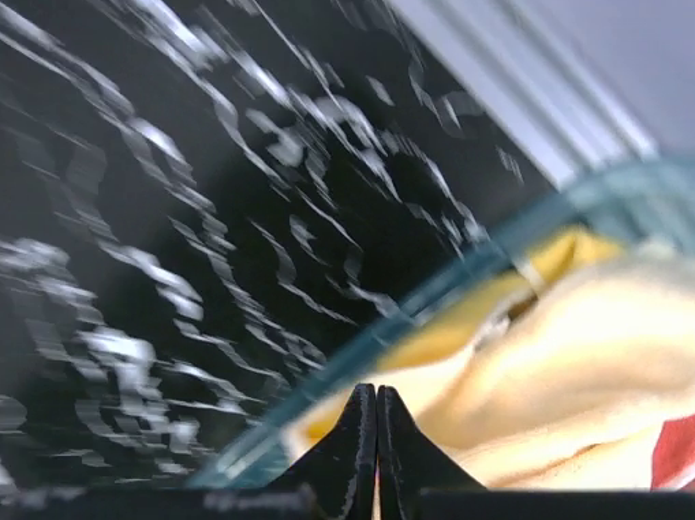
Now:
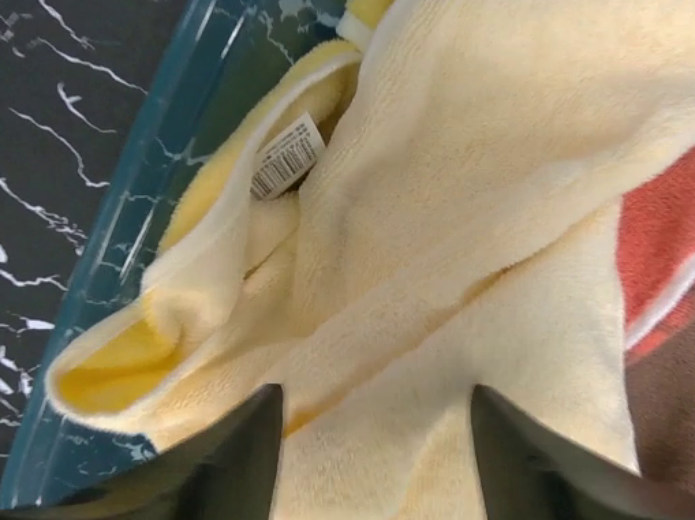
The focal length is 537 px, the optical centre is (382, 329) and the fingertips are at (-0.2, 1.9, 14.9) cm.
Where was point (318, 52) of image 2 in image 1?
[512, 281]
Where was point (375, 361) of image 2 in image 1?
[513, 476]
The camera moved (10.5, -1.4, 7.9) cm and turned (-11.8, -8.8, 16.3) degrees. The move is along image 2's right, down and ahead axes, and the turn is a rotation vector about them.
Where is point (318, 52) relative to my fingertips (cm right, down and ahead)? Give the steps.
In image 1: (512, 281)
Lens distortion: small
Without the rotation = (512, 281) rotated by (11.8, 8.8, -16.3) degrees = (574, 110)
Shift in x = 574 - 318 = 256 px
Pixels from centre = 574 - 382 = 192 px
Depth = (focal length × move right - pixels from centre × move ahead) / shift = (537 × 10.5 - 192 × 7.9) / 256 = (5638.5 - 1516.8) / 256 = 4121.7 / 256 = 16.1 cm
Right of the camera = (x - centre x) × depth / focal length = (318 - 382) × 16.1 / 537 = -1.9 cm
Down from the camera = (y - centre y) × depth / focal length = (52 - 329) × 16.1 / 537 = -8.3 cm
Offset = (right, down, depth) - fingertips = (-1.9, -8.3, 16.1) - (-0.2, 1.9, 14.9) = (-1.7, -10.2, 1.2) cm
Would closing now pinch that exact spot? no
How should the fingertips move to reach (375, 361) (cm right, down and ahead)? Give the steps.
In image 1: (513, 476)
Lens distortion: small
Without the rotation = (513, 476) rotated by (11.8, 8.8, -16.3) degrees = (621, 313)
Shift in x = 621 - 375 = 246 px
Pixels from centre = 621 - 382 = 239 px
Depth = (focal length × move right - pixels from centre × move ahead) / shift = (537 × 10.5 - 239 × 7.9) / 246 = (5638.5 - 1888.1) / 246 = 3750.4 / 246 = 15.2 cm
Right of the camera = (x - centre x) × depth / focal length = (375 - 382) × 15.2 / 537 = -0.2 cm
Down from the camera = (y - centre y) × depth / focal length = (361 - 329) × 15.2 / 537 = 0.9 cm
Offset = (right, down, depth) - fingertips = (-0.2, 0.9, 15.2) - (-0.2, 1.9, 14.9) = (0.0, -1.0, 0.3) cm
Would closing now pinch that exact spot? maybe
